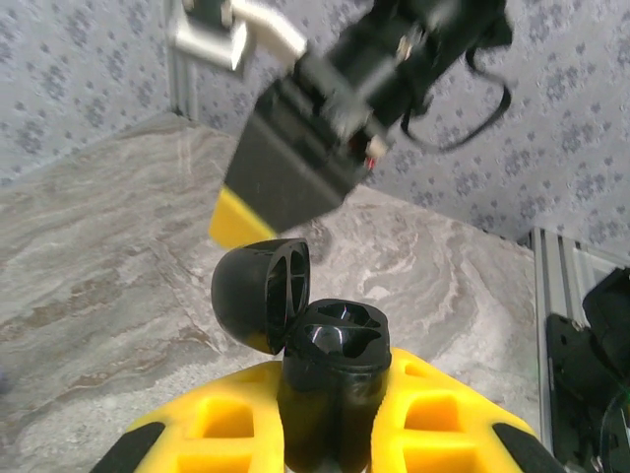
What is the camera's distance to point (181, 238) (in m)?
0.50

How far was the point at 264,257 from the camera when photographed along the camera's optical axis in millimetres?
72

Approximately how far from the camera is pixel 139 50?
0.68 m

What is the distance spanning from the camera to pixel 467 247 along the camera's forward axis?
0.59 meters

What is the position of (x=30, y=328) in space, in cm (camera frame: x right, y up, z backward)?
(-27.4, -8.9, -36.9)

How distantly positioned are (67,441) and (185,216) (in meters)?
0.30

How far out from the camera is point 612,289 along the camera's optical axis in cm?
32.4

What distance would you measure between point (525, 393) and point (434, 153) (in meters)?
0.41

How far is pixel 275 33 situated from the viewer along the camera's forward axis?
0.18m

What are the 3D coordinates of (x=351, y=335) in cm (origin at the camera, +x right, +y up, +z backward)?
(0.8, -2.0, -7.8)

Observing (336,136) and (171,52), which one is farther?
(171,52)

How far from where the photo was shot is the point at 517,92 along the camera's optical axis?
0.56 meters

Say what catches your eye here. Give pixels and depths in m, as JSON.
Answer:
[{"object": "charging case", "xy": [334, 345], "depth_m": 0.077}]

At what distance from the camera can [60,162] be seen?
572 millimetres

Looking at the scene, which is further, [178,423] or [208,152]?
[208,152]

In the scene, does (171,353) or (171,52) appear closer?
(171,353)

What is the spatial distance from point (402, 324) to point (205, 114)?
622 millimetres

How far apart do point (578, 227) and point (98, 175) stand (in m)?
0.77
